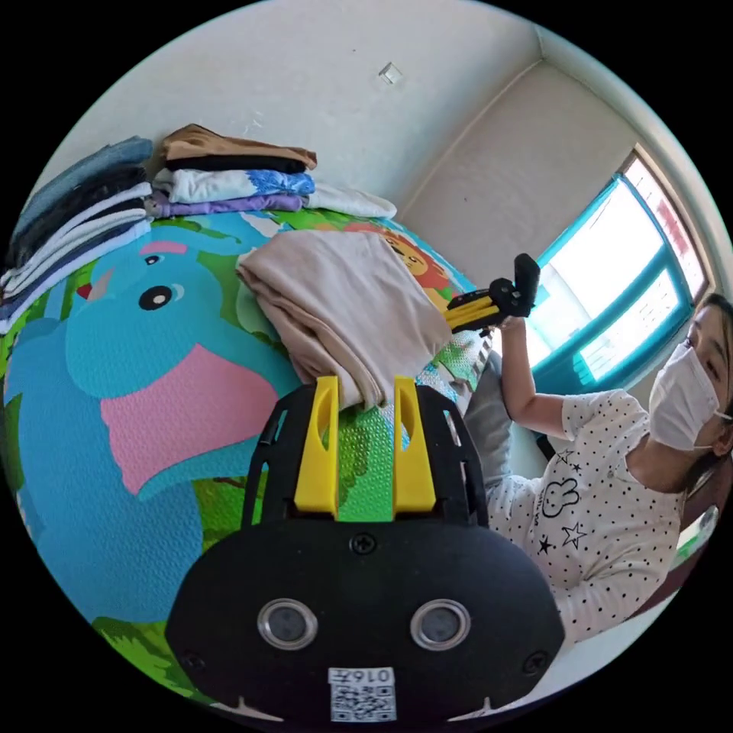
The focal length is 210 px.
| the surface at (204, 374) distance from lens | 16.8 centimeters |
| depth at the surface at (240, 466) | 14.6 centimeters |
| depth reading for the surface at (550, 276) | 147.0 centimeters |
